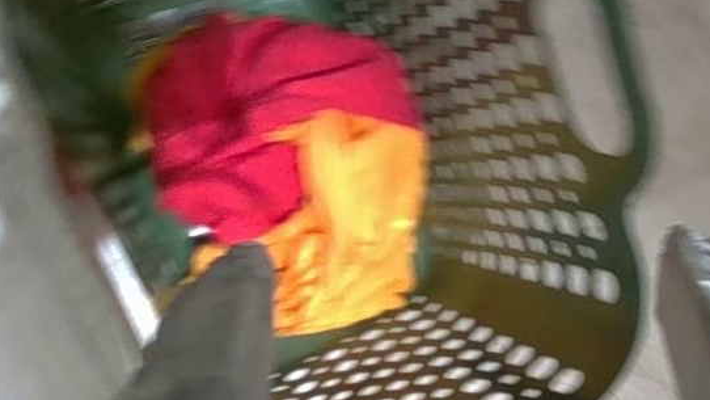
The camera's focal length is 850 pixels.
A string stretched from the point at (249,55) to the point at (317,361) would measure 25.3 cm.
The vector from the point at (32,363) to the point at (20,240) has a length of 10.1 cm.
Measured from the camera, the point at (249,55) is 64.3 cm away.
